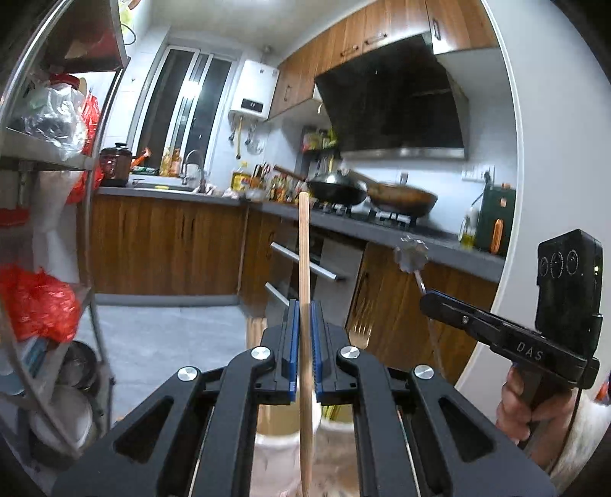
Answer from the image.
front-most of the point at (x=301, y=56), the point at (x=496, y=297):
The point at (x=496, y=297).
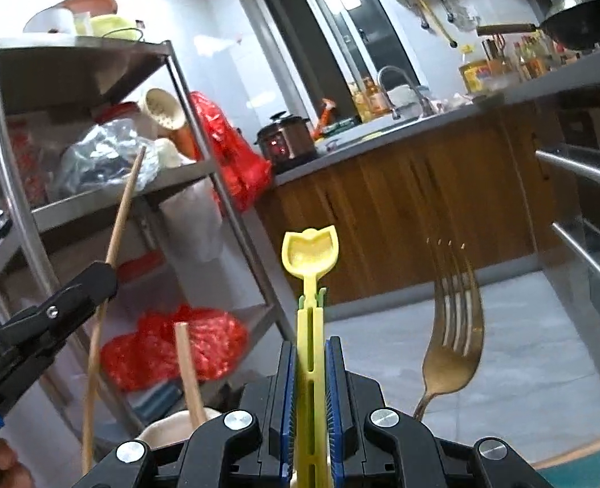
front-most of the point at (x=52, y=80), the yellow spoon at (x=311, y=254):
The yellow spoon at (x=311, y=254).
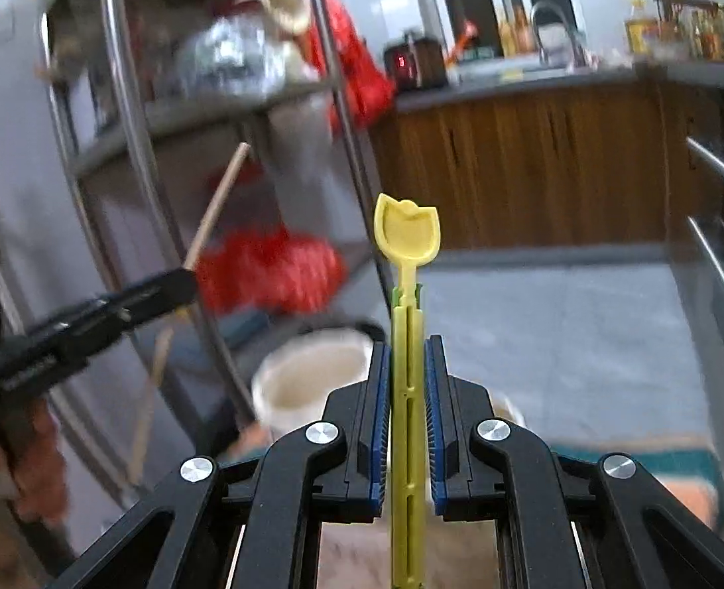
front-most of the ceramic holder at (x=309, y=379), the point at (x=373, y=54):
The ceramic holder at (x=309, y=379).
